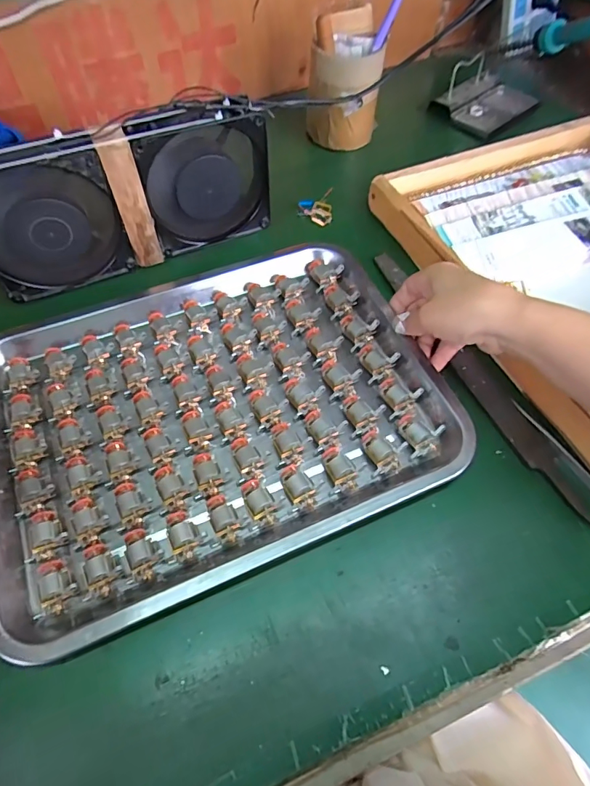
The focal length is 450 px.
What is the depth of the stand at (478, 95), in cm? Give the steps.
Edge pixels: (454, 65), (513, 122)
Physical span ≈ 10.8 cm
Span in the image = sqrt((513 - 454)^2 + (122 - 65)^2) = 82 px
Depth = focal length * physical span / span in the image = 450 * 10.8 / 82 = 59.3 cm
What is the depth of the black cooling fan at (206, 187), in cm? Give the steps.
Edge pixels: (181, 103), (224, 240)
Physical span ≈ 13.8 cm
Span in the image = sqrt((224 - 181)^2 + (240 - 103)^2) = 144 px
Depth = focal length * physical span / span in the image = 450 * 13.8 / 144 = 43.1 cm
